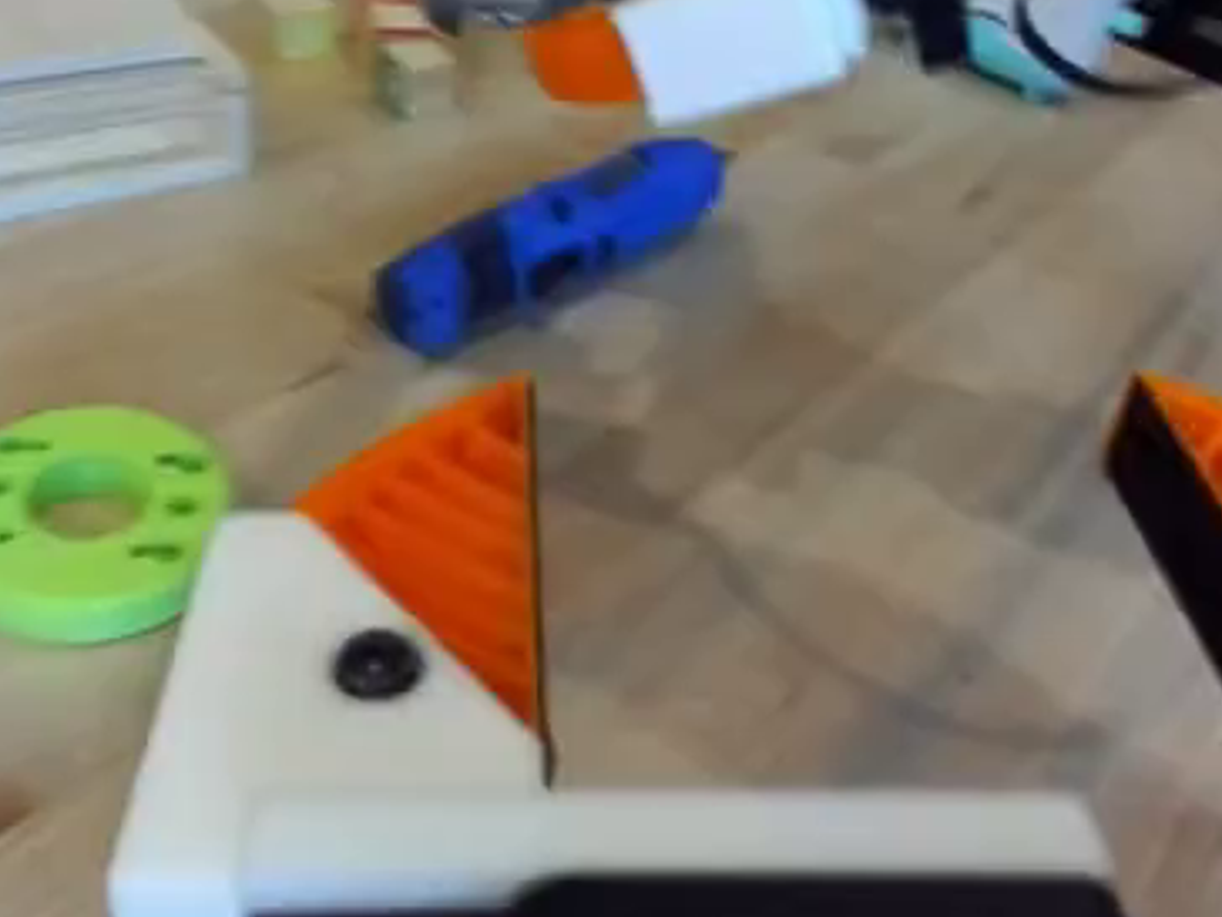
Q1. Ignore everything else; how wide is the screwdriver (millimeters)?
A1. approx. 50mm

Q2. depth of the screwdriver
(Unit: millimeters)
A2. approx. 512mm

